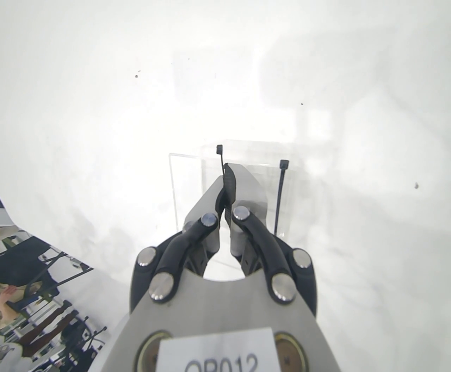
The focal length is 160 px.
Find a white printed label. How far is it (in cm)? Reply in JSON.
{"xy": [216, 349], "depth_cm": 4.7}
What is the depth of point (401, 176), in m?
0.106
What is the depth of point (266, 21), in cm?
10.4
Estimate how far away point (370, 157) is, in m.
0.109
